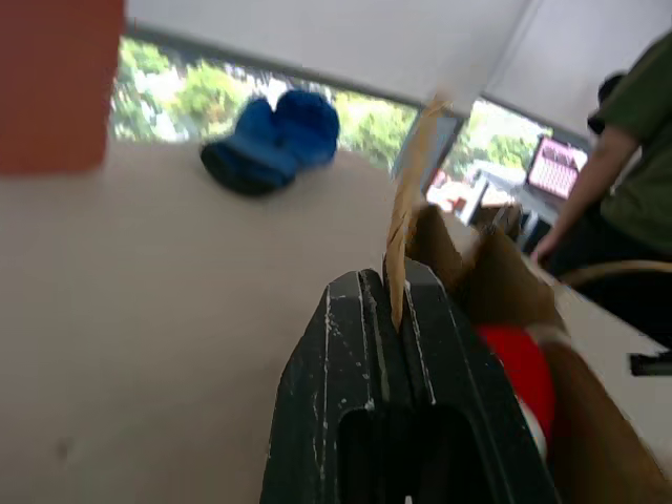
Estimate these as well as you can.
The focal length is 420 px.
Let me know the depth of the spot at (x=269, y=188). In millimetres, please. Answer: Close to 505 mm.
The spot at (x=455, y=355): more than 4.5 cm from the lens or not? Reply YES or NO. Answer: YES
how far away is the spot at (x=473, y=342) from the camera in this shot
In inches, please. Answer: I'd say 2.5 in.
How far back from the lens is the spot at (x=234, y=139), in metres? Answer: Close to 0.528 m.
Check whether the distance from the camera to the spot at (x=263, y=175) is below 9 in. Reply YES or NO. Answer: NO
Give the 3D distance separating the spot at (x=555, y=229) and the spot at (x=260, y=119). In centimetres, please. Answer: About 80.0 cm, straight-line.
